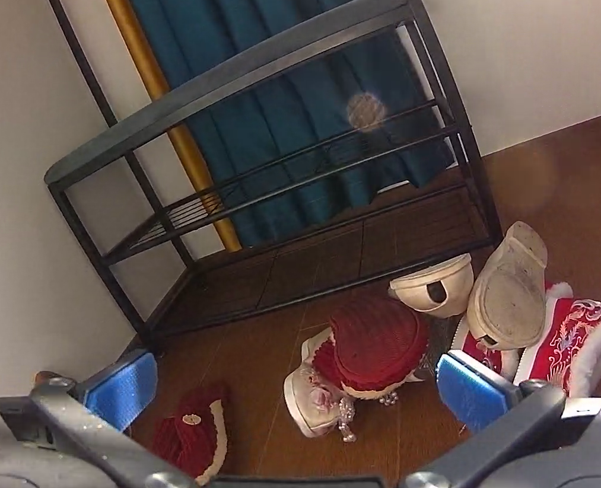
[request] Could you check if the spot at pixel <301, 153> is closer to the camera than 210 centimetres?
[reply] yes
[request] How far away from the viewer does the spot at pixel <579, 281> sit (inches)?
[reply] 23.2
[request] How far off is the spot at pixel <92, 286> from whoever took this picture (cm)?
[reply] 89.1
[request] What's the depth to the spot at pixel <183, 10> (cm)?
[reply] 91.4
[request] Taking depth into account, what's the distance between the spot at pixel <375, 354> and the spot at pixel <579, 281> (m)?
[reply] 0.376
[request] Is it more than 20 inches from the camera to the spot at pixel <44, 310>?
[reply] yes
